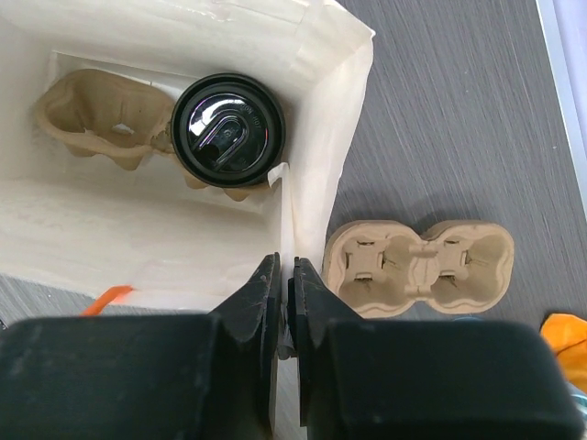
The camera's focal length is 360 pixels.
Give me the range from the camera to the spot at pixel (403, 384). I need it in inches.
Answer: Close to 1.2 in.
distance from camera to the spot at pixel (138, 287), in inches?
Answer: I'd estimate 5.9 in.
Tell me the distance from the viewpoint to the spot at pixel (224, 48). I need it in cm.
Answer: The camera is 22.0 cm from the spot at pixel (224, 48).
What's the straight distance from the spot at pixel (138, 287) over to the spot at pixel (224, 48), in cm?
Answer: My estimate is 15.3 cm.
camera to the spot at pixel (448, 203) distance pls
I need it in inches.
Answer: It's about 17.7 in away.
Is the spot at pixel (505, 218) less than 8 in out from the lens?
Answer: No
